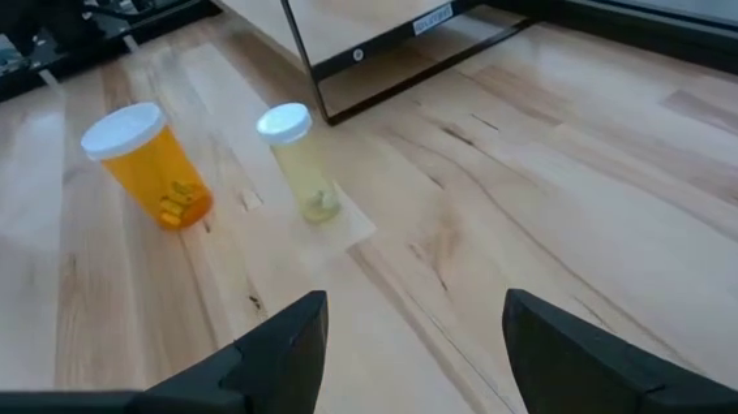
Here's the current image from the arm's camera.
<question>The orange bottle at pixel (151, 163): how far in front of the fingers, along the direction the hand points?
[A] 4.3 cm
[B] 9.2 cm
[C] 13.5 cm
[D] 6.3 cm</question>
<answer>C</answer>
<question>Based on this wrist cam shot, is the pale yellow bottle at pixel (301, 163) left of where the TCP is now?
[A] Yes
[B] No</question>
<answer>A</answer>
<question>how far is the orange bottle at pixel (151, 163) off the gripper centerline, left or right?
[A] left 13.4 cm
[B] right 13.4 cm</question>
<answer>A</answer>
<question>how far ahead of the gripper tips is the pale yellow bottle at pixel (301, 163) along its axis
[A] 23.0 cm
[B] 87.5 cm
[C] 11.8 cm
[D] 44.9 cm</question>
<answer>C</answer>
